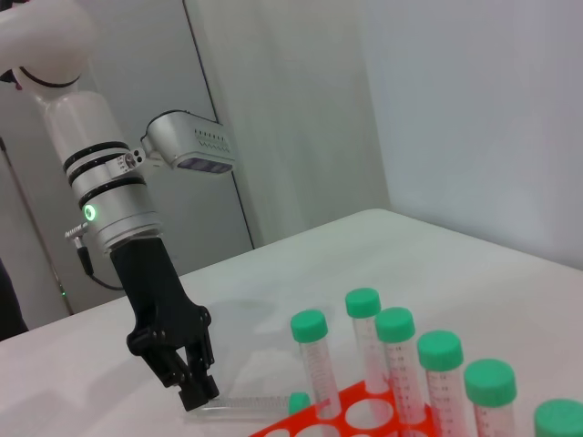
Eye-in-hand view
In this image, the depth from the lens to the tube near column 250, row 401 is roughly 467 millimeters.
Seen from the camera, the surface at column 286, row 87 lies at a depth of 1409 millimeters.
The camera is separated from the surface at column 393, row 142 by 813 millimeters.
